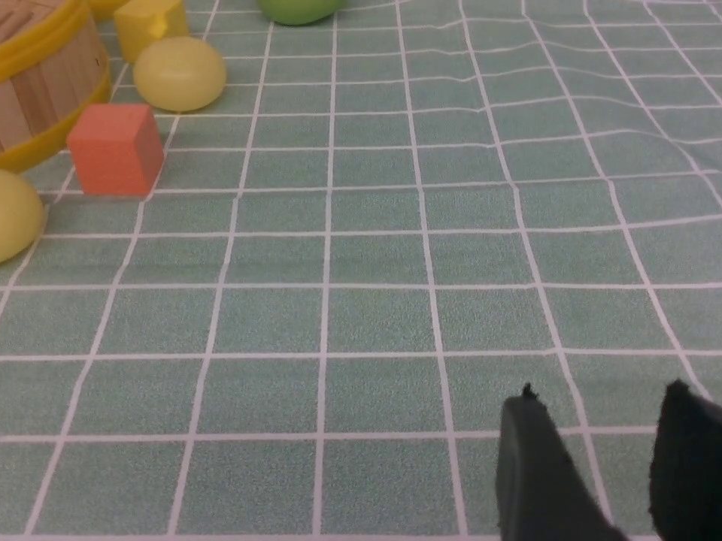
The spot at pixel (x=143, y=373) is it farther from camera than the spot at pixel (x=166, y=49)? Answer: no
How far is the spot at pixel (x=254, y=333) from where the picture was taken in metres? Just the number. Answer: 0.286
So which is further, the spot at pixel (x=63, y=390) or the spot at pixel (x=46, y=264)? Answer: spot at pixel (x=46, y=264)
